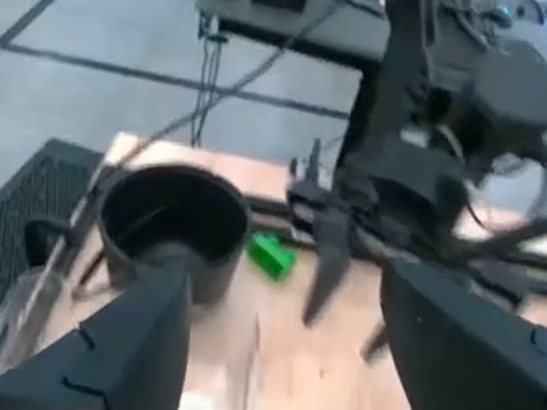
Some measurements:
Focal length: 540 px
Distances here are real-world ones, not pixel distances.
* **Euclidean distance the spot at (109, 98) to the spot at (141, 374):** 2455 millimeters
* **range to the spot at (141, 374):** 71 millimeters
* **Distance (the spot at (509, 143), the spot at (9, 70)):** 2496 millimeters
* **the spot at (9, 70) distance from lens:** 2375 millimeters
